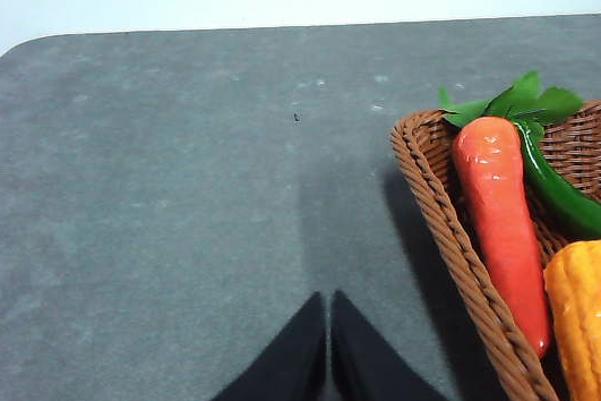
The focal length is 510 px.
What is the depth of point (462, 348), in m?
0.258
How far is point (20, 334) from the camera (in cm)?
26.6
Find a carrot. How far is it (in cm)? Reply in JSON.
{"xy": [487, 146], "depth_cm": 29.5}
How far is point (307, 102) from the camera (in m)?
0.507
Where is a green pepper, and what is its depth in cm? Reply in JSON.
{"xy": [585, 220], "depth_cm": 29.1}
